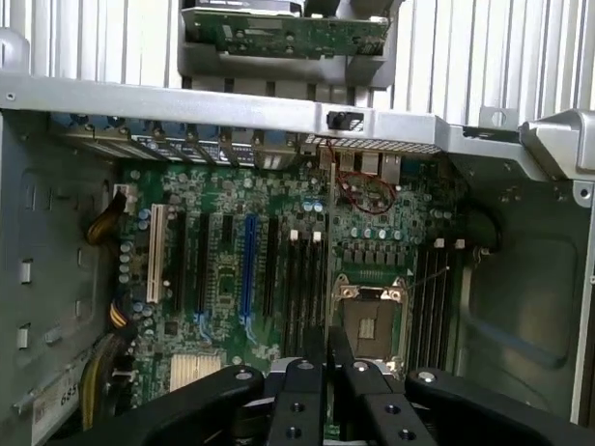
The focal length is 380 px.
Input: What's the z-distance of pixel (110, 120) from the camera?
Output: 21.7cm
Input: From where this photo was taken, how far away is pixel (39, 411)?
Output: 24.0cm
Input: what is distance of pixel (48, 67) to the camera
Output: 34.1cm
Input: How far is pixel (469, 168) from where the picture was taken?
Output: 28.5cm
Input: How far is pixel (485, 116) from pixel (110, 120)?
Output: 22.0cm
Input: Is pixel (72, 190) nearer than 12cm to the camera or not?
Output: nope
